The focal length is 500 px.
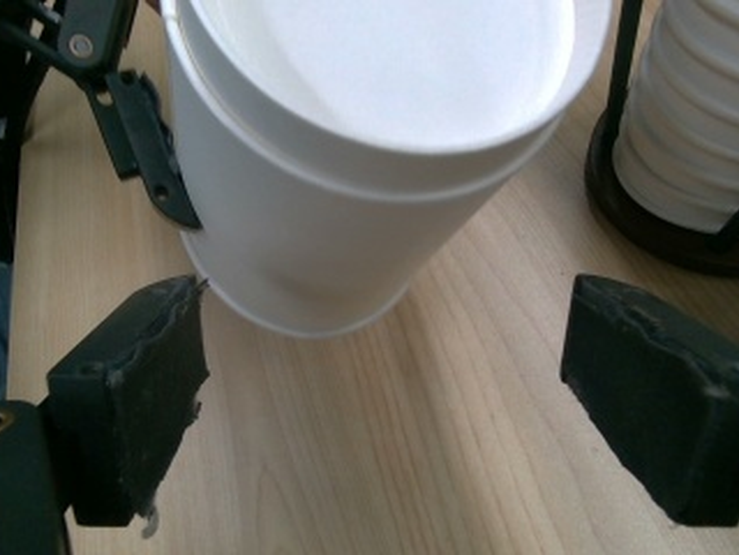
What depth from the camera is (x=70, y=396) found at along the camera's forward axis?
6.2 cm

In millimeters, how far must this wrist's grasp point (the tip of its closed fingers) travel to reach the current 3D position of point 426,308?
113

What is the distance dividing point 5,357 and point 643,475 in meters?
0.303

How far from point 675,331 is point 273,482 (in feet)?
0.553

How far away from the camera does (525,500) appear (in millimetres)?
183

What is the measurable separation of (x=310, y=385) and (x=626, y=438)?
153mm

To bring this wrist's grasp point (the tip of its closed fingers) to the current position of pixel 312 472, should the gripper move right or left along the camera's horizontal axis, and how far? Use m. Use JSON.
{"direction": "left", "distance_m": 0.026}

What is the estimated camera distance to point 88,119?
0.332 metres

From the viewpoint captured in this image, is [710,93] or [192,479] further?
[192,479]

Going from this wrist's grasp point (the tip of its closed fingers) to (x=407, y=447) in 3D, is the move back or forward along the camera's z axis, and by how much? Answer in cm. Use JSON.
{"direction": "forward", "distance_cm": 8.5}

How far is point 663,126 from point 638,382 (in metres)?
0.139

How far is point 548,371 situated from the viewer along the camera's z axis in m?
0.202

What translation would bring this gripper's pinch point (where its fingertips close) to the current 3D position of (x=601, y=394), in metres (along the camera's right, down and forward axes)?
(0.037, 0.013, -0.025)

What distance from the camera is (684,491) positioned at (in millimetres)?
70

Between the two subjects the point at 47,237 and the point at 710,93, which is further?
the point at 47,237

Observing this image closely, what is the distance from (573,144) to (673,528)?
0.167 m

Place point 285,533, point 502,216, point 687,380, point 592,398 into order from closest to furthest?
point 687,380
point 592,398
point 285,533
point 502,216

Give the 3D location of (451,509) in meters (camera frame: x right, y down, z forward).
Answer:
(0.030, 0.085, 0.185)

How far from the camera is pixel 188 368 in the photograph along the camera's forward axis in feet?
0.272

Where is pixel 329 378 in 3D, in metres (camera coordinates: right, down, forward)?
(-0.018, 0.043, 0.217)

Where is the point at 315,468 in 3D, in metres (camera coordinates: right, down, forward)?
(-0.022, 0.077, 0.201)

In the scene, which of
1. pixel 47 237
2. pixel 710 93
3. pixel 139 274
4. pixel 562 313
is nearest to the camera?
pixel 710 93

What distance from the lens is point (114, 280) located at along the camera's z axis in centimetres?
26.4

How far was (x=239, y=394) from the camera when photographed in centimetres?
22.1

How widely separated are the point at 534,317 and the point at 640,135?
0.081 m

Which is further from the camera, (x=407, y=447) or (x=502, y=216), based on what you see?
(x=502, y=216)

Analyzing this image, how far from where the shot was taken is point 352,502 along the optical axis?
19.2cm
